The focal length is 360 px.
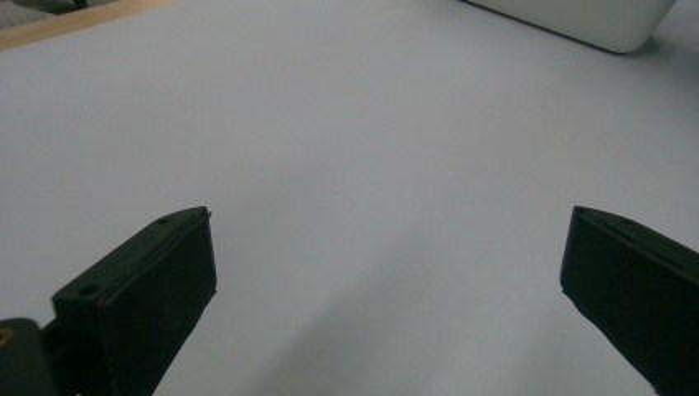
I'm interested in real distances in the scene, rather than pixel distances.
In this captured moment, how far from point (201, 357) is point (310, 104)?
0.561 ft

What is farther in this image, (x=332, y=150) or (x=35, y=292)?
(x=332, y=150)

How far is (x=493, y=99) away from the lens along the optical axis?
26.2 cm

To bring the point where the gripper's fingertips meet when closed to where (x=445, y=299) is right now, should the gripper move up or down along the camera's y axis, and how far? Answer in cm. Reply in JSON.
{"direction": "down", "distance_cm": 3.7}

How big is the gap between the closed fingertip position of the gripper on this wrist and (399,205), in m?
0.081

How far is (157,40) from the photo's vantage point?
30.0 centimetres

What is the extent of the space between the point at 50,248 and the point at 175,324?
14.1 centimetres

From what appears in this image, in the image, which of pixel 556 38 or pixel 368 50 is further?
pixel 556 38

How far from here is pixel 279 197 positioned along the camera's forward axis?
193 mm

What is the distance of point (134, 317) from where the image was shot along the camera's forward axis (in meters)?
0.060

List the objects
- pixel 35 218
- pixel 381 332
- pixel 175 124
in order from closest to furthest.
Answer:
pixel 381 332 → pixel 35 218 → pixel 175 124

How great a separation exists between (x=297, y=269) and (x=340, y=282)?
0.021 m

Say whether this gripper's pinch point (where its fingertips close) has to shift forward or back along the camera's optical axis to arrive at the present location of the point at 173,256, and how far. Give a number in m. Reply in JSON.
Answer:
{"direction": "back", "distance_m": 0.041}

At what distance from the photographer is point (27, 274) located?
0.516 feet

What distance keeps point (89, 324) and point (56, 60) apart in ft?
1.033

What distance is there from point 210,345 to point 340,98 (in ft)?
0.589

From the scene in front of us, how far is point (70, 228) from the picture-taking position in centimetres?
17.4

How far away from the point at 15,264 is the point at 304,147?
0.149 meters

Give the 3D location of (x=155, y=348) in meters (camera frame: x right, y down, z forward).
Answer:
(-0.036, 0.028, 0.066)

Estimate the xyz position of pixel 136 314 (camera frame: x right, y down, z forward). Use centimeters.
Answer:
(-3.7, 2.0, 6.1)

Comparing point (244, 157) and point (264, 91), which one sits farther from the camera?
point (264, 91)

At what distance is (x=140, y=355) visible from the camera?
62 millimetres

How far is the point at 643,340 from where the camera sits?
69 mm

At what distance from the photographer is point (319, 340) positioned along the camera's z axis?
0.144m

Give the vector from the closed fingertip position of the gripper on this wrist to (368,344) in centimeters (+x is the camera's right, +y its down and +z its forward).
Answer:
(-0.2, 5.1, 3.0)

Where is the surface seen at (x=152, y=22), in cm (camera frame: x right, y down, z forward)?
(-17.9, -16.0, 32.2)

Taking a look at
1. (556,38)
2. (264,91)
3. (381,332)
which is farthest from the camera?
(556,38)
